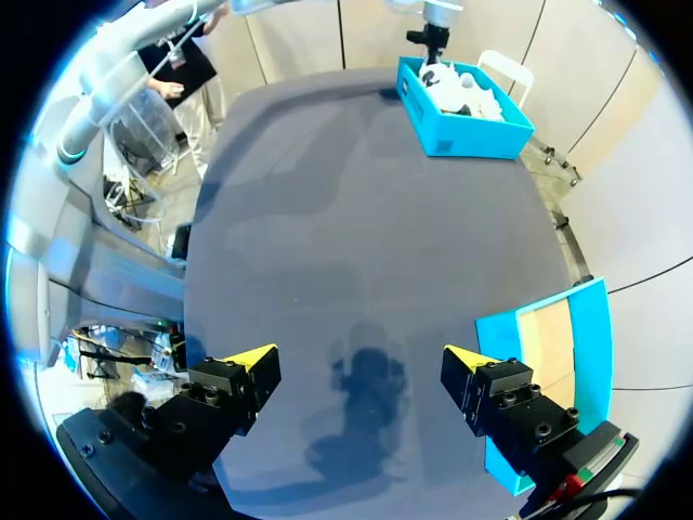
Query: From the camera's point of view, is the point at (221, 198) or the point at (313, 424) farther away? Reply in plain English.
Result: The point at (221, 198).
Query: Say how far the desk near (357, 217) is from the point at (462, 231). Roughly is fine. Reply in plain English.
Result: Roughly 9 inches in a straight line.
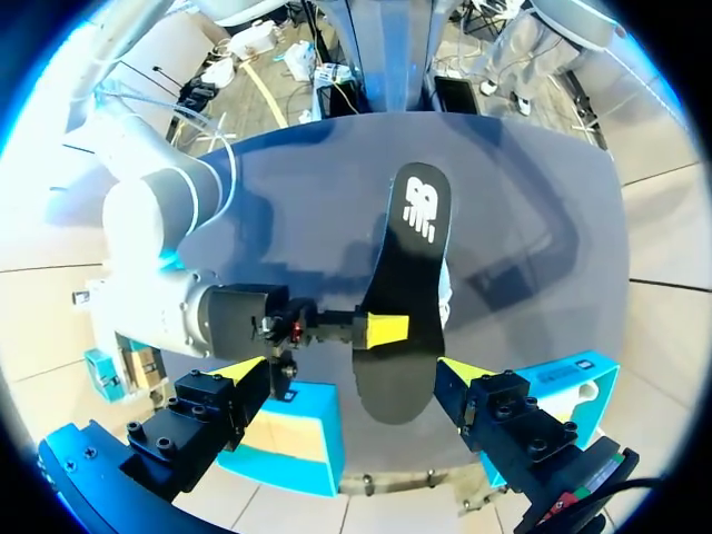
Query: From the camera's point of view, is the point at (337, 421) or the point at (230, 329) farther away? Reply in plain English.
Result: The point at (337, 421).
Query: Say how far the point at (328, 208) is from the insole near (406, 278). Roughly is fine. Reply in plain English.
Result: Roughly 14 inches in a straight line.
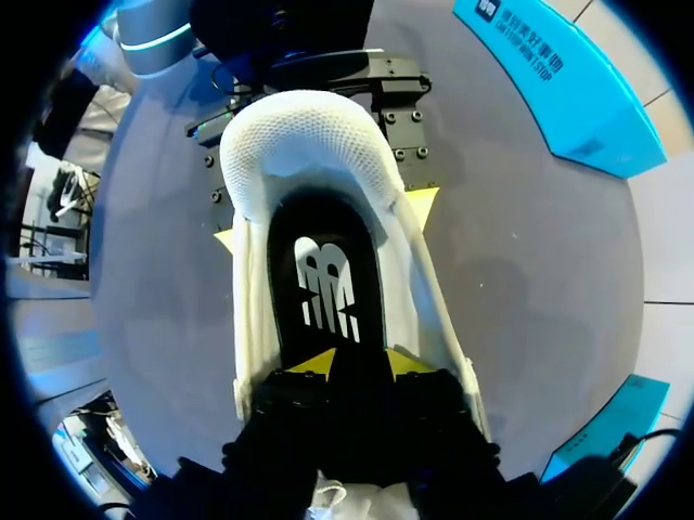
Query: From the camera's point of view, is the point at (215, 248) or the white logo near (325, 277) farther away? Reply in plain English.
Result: The point at (215, 248).
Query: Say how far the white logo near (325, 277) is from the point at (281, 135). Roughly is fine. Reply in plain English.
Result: Roughly 3 inches in a straight line.
